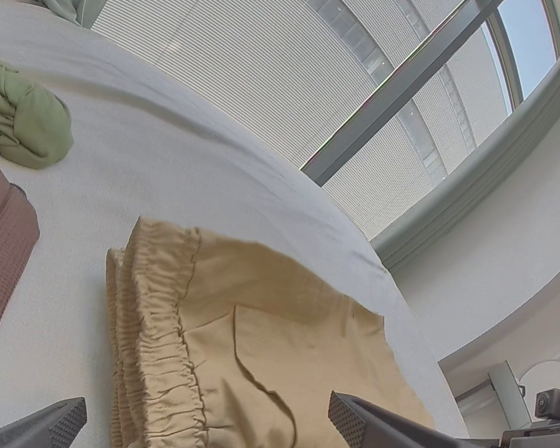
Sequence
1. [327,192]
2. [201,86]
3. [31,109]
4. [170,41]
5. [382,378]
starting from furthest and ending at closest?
[327,192] > [201,86] > [170,41] > [382,378] > [31,109]

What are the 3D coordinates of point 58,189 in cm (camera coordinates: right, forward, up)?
(-16.5, 15.2, 3.4)

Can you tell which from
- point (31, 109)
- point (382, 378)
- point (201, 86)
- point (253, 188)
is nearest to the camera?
point (31, 109)

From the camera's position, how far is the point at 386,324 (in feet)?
1.888

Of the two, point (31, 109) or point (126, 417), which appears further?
point (31, 109)

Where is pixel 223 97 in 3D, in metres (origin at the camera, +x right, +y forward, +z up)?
(-0.236, 1.163, 0.600)

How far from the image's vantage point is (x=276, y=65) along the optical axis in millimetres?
1164

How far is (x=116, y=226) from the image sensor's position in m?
0.175

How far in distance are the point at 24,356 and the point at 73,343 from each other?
0.090 ft

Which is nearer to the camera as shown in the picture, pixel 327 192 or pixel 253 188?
pixel 253 188

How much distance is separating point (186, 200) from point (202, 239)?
0.556 ft

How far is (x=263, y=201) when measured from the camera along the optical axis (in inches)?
18.61

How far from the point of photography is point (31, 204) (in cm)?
12.6

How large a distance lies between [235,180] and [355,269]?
41.2cm

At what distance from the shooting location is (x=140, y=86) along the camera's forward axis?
48.8 cm

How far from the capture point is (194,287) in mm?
127

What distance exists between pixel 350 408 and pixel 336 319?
0.769 feet

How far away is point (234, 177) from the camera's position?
455mm

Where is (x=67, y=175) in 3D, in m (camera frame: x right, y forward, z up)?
(-0.171, 0.169, 0.049)

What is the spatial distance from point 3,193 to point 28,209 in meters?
0.019

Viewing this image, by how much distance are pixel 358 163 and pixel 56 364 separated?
160.3 centimetres

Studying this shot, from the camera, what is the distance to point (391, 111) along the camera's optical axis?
4.433ft

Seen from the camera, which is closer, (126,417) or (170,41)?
(126,417)
